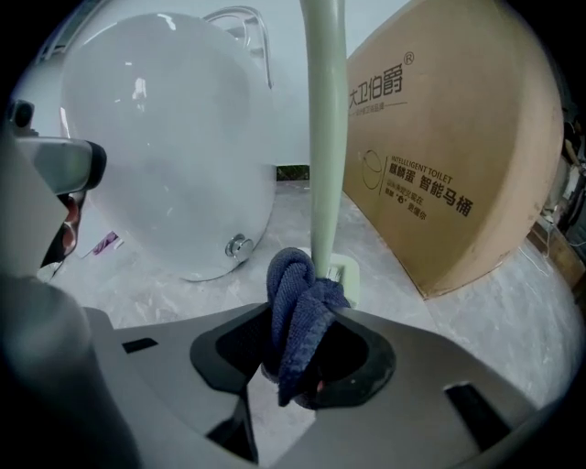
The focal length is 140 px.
**Distance of the spot at (x=363, y=203) relative to the spot at (x=351, y=243)? In centimeters, please. Round it.**
21 centimetres.

**Depth check: is the spot at (x=395, y=212) in front of the spot at (x=308, y=190) from the camera's point of view?**
Yes.

**I'd like the distance from the camera to the spot at (x=363, y=203). In centimeters, please. Round it.**
48 centimetres.

**please estimate depth for the spot at (x=351, y=243)
In centimeters, please. Round it.**
36 centimetres.

**Is it more than 50 centimetres from the camera to the spot at (x=420, y=202)?**
No.

**Estimate, in the real 3D scene, the distance from the spot at (x=420, y=202) to the spot at (x=308, y=190). In centimeters, please. Round it.**
54 centimetres.

**From the camera, how far is the spot at (x=416, y=291)? In centimeters, please. Round it.**
23 centimetres.

**What's the camera depth reading for the spot at (x=260, y=272)? In centimeters, please. Round it.**
29 centimetres.

